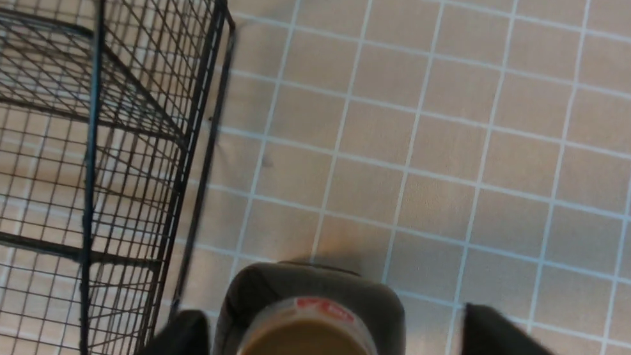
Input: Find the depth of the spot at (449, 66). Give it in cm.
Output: Roughly 40.0 cm.
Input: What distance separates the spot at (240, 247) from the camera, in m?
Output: Roughly 0.380 m.
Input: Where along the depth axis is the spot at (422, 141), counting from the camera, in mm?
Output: Roughly 392 mm from the viewpoint.
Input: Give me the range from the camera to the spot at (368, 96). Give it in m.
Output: 0.396 m.
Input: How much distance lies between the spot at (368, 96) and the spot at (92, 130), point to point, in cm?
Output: Roughly 22.7 cm in a straight line.
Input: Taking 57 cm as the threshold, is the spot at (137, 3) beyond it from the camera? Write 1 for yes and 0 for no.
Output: 0
